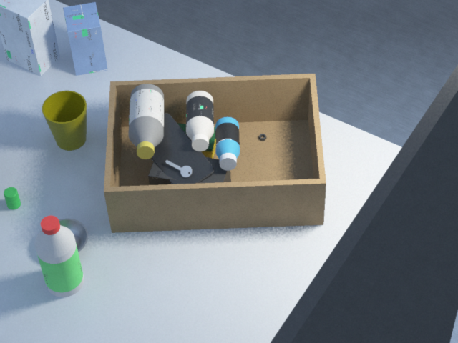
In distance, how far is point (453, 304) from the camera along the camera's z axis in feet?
7.534

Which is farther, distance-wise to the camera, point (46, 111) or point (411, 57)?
point (411, 57)

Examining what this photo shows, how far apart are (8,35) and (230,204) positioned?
608mm

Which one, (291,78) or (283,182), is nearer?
(283,182)

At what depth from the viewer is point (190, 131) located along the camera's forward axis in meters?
1.988

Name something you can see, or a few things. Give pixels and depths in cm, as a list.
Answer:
- cup (66, 118): 213.4 cm

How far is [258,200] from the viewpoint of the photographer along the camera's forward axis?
76.00 inches

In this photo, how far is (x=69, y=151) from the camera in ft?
6.950

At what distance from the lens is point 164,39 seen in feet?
11.617

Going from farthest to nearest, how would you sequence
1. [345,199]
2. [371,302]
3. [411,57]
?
[411,57], [345,199], [371,302]

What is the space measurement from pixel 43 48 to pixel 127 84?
252mm

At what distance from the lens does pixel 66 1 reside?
3.670 m

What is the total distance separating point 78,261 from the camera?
6.154 feet

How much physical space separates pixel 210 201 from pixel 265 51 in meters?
1.629

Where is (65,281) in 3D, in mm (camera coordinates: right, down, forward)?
(-276, 186, 1877)

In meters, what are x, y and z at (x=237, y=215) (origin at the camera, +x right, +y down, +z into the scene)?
(0.015, 0.078, 1.963)

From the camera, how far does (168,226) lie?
1.984 meters

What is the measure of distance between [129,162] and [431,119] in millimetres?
779
